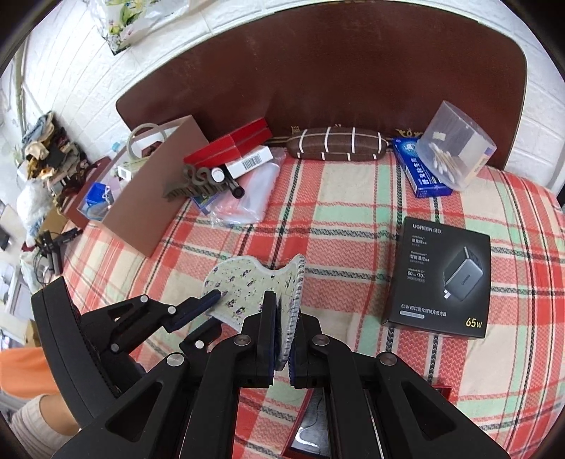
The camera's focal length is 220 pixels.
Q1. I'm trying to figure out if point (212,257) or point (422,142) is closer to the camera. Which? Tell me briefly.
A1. Point (422,142), by the look of it.

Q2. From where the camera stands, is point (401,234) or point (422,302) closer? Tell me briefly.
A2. Point (422,302), it seems.

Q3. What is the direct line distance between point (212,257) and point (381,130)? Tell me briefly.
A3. Approximately 29.4 centimeters.

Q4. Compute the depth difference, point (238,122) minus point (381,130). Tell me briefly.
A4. 7.2 centimeters more distance.

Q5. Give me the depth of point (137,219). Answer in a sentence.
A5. It's about 27.6 centimeters away.

